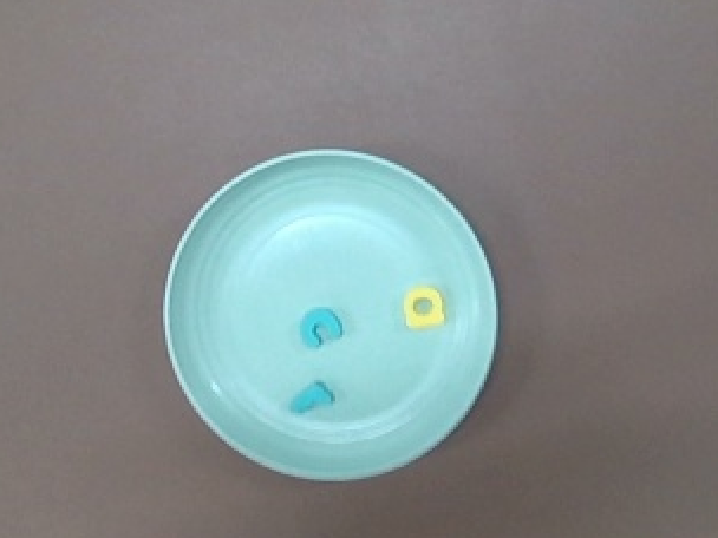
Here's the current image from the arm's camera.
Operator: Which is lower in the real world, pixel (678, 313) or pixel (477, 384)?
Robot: Pixel (678, 313).
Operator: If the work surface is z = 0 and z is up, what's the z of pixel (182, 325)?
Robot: 0.8 in.
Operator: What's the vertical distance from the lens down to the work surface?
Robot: 21.9 in.
